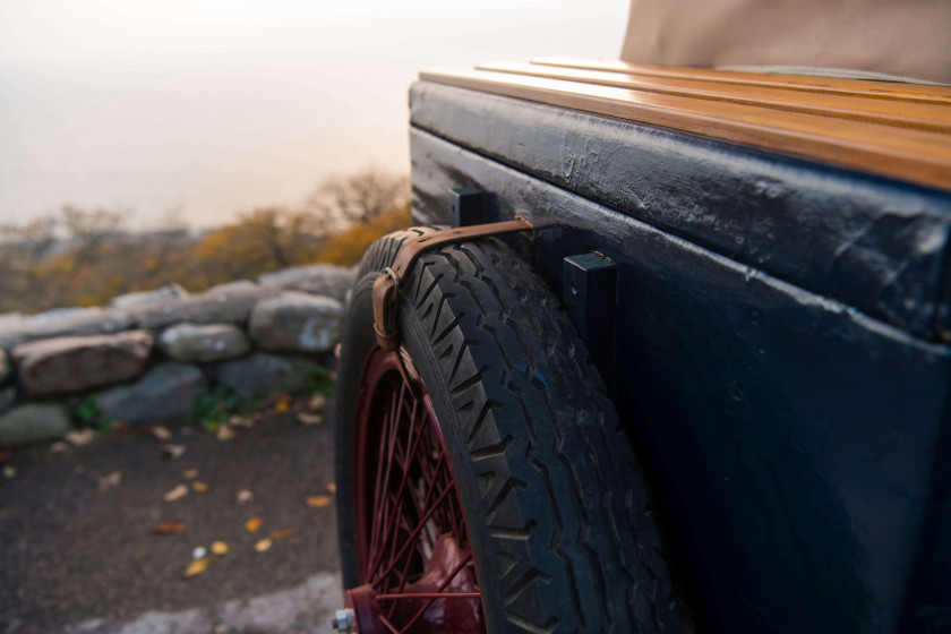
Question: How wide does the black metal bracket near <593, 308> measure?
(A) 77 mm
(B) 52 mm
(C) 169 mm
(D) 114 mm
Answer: B

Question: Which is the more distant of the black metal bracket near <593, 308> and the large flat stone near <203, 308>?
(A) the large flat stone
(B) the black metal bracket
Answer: A

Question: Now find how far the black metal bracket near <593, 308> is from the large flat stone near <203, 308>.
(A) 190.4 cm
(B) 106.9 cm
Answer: A

